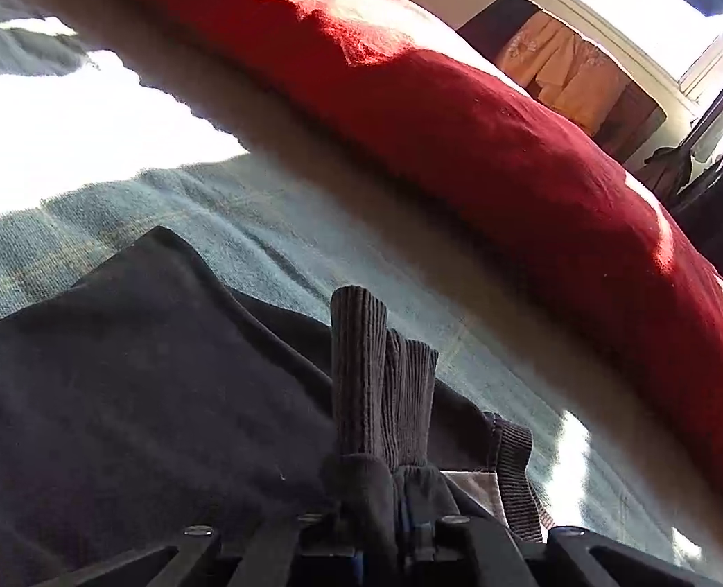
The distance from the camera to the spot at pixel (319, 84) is 0.46 m.
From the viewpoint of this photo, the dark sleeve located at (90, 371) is 0.16 m away.
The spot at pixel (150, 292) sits 0.20 m from the camera.
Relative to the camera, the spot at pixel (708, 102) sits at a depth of 1.72 m.
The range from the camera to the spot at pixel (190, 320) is 0.21 m.
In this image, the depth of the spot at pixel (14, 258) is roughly 0.18 m.
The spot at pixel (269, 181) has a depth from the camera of 0.36 m.
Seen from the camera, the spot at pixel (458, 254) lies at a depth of 0.44 m.
